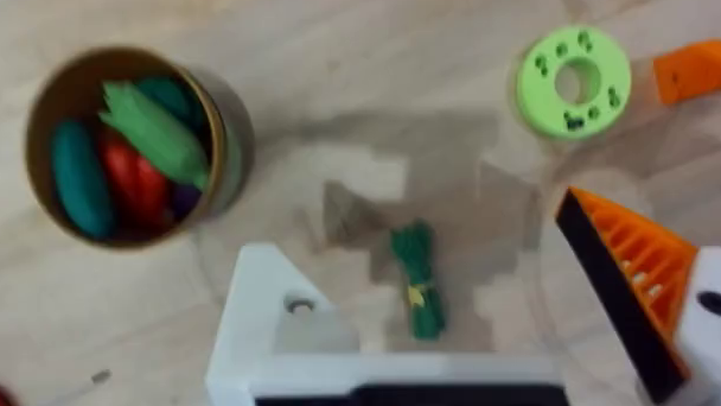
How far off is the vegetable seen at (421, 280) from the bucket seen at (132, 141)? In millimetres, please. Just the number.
257
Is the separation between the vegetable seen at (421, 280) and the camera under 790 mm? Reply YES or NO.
YES
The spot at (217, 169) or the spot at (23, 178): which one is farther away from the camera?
spot at (23, 178)
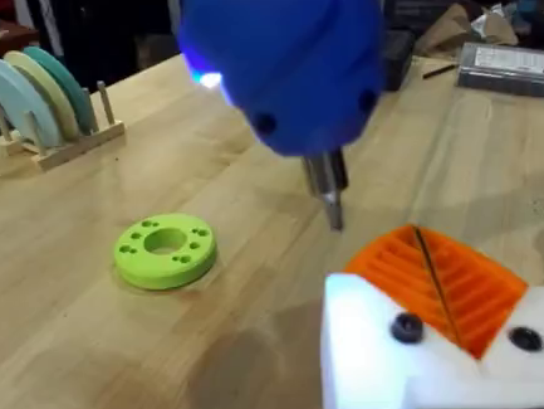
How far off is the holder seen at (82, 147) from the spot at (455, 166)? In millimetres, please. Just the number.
473
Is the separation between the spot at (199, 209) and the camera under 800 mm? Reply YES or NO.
YES
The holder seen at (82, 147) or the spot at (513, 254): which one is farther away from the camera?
holder seen at (82, 147)
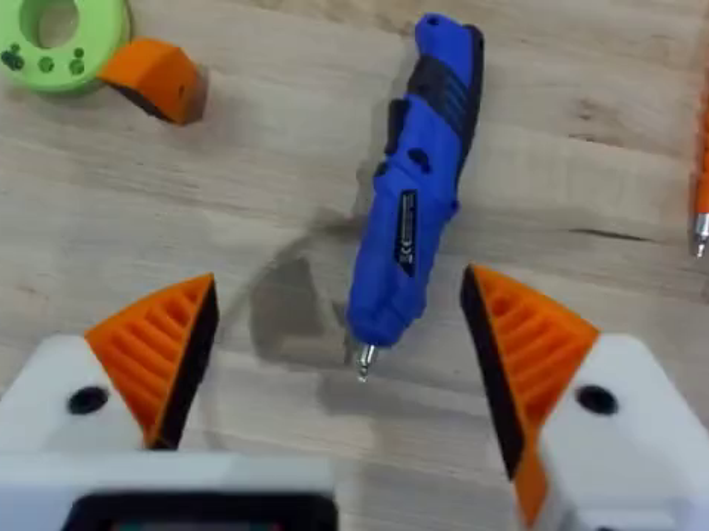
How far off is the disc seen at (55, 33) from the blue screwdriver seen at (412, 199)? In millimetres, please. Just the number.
258
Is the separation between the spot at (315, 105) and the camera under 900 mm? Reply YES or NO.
YES
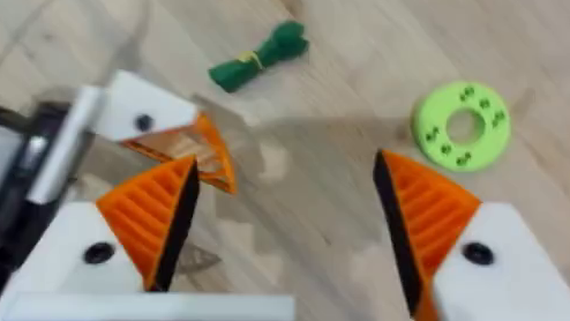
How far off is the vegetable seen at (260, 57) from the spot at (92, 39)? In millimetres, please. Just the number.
173
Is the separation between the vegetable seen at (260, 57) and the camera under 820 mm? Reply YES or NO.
YES
